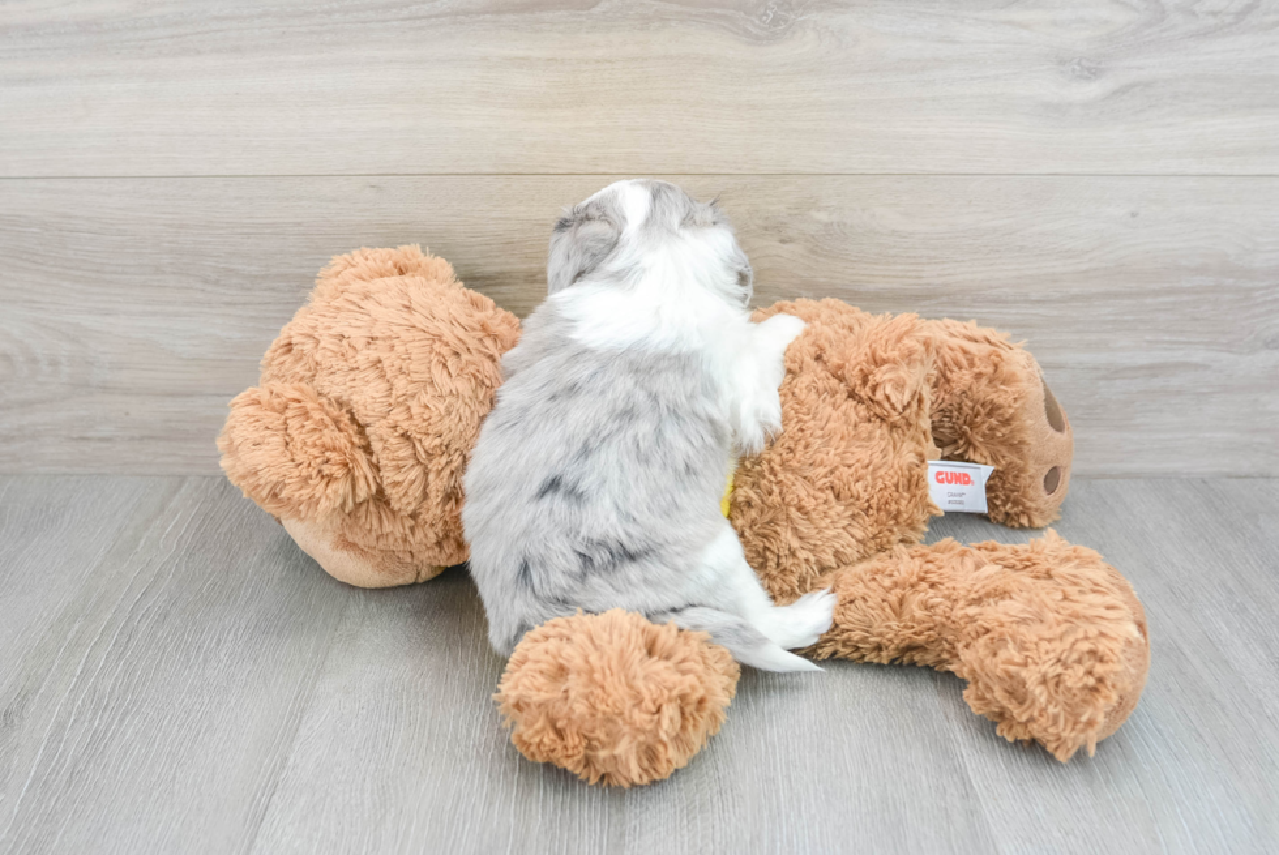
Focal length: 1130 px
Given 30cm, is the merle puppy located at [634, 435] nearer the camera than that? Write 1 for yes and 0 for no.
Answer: 0
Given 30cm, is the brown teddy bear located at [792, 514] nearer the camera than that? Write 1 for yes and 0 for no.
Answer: 0
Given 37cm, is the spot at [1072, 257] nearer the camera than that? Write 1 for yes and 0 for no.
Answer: 0
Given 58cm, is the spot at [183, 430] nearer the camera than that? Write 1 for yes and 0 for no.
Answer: 0
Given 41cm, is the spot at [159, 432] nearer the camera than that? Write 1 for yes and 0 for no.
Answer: 0
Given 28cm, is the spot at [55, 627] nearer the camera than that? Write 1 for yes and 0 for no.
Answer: 0
